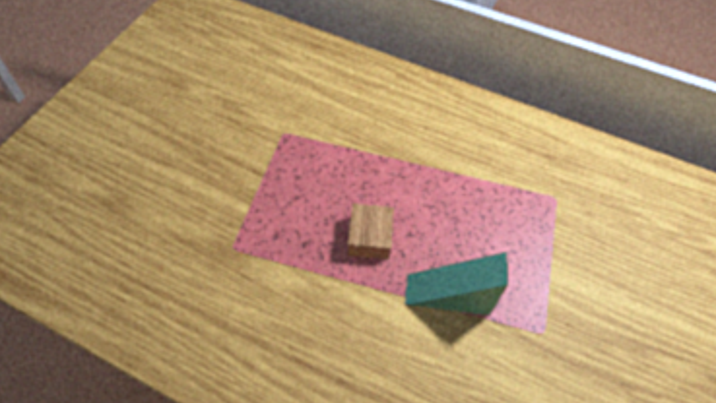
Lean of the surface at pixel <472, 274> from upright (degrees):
49 degrees
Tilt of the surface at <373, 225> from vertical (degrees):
90 degrees
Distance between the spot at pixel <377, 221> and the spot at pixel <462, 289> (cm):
19.0 cm
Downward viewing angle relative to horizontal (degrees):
58 degrees
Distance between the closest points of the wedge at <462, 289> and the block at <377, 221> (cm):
4.0 cm
